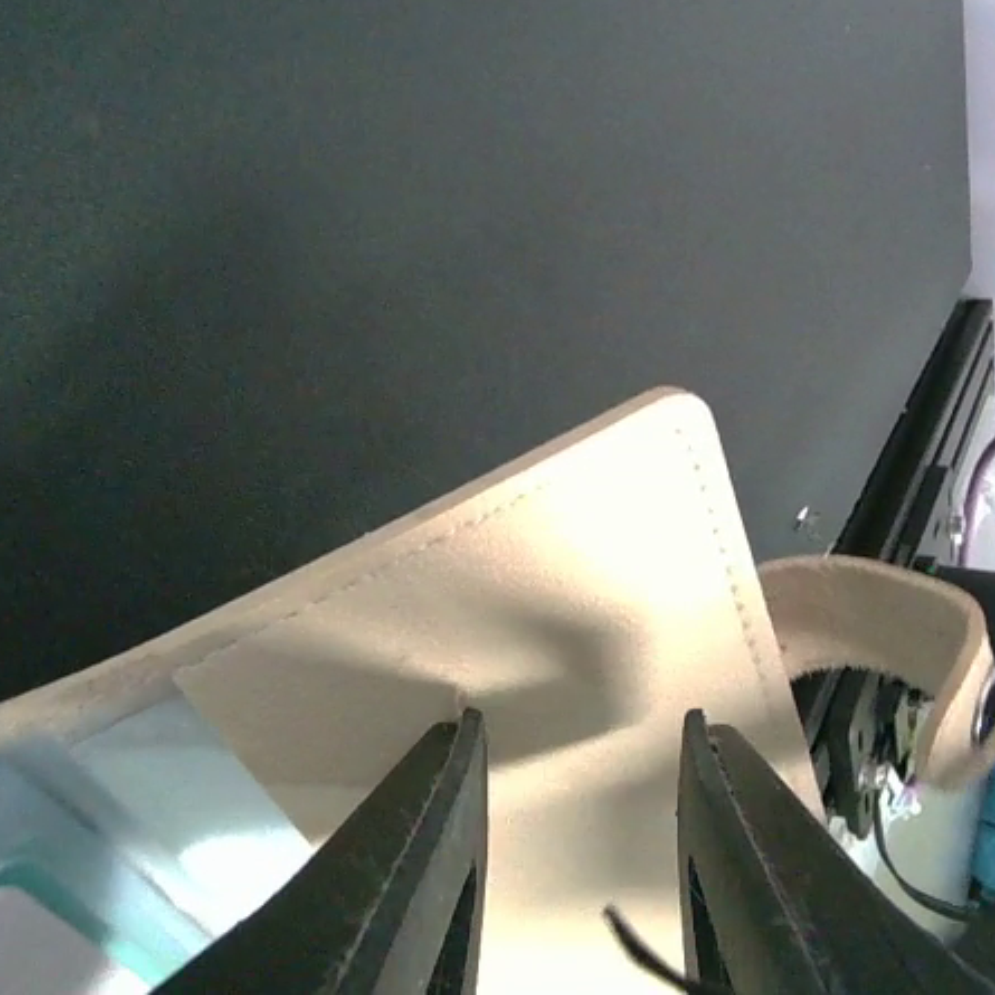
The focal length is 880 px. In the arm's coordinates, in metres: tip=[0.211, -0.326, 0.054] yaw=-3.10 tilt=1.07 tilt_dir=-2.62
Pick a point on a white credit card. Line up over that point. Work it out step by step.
White credit card: pixel (7, 949)
Going straight down, the gripper lands at: (534, 755)
Gap right in the picture ~ -0.041 m
Gap up in the picture ~ -0.013 m
Picture right, in the arm's axes = (cos(yaw), sin(yaw)) = (cos(-3.10), sin(-3.10)) = (-0.999, -0.042)
Picture up, in the arm's axes = (-sin(yaw), cos(yaw)) = (0.042, -0.999)
Move = gap right * picture right + gap up * picture up = -0.041 * (-0.999, -0.042) + (-0.013) * (0.042, -0.999) = (0.040, 0.015) m
Goal = tip + move = (0.211, -0.326) + (0.040, 0.015) = (0.251, -0.311) m
Length of the move = sqrt(0.040**2 + 0.015**2) = 0.043 m
Lined up to begin with (within 0.02 m)? 0.043 >= 0.02, so no
